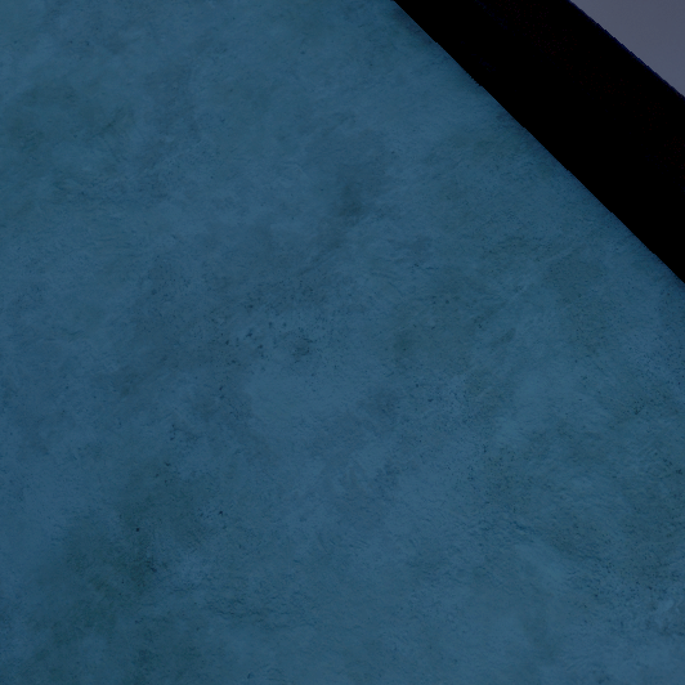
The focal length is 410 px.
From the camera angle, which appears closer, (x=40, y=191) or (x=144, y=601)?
(x=144, y=601)

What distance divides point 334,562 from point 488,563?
0.35 m

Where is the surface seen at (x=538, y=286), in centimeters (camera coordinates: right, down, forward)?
(49, -14, 103)

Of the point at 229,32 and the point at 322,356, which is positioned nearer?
the point at 322,356

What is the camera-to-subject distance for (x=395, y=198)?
43.8 inches

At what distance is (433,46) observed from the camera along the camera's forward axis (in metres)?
1.20

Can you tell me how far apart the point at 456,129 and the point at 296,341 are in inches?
28.5

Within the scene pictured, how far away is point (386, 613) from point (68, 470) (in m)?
0.86

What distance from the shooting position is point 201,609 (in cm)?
95

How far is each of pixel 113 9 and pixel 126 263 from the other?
0.89 meters

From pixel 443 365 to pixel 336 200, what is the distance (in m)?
0.53

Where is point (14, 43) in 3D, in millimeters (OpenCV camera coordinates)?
(-1079, -985, 1337)

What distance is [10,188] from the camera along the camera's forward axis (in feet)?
4.03

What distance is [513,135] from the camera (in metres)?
1.12

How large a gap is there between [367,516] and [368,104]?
110cm

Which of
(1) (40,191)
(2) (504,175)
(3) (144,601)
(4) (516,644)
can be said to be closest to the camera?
(4) (516,644)

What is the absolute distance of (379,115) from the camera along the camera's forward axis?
3.83 ft

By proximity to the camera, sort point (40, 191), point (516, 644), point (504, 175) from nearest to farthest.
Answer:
point (516, 644) < point (504, 175) < point (40, 191)

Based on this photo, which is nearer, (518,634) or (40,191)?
(518,634)

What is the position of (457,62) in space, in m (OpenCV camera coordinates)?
(0.32, -0.79, 1.18)

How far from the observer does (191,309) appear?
1101 millimetres

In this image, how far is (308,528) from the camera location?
968 millimetres

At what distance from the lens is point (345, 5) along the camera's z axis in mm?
1249
